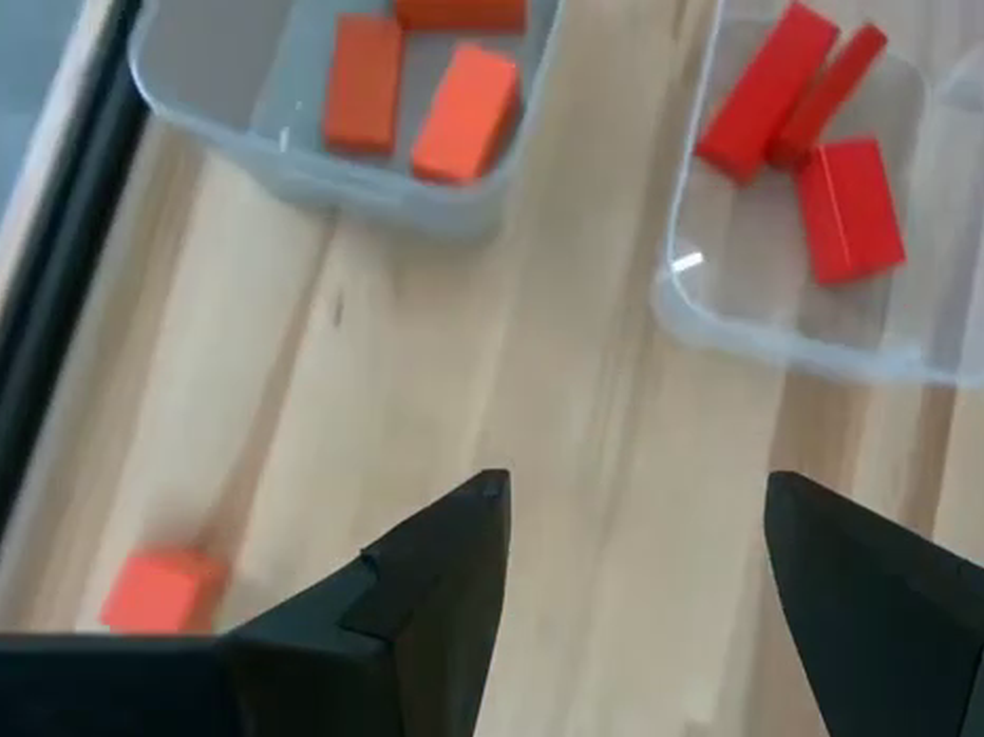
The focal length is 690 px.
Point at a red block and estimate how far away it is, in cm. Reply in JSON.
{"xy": [786, 62], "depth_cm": 32.8}
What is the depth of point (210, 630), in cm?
29.4
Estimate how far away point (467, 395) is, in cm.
31.7
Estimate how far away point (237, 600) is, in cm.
29.6
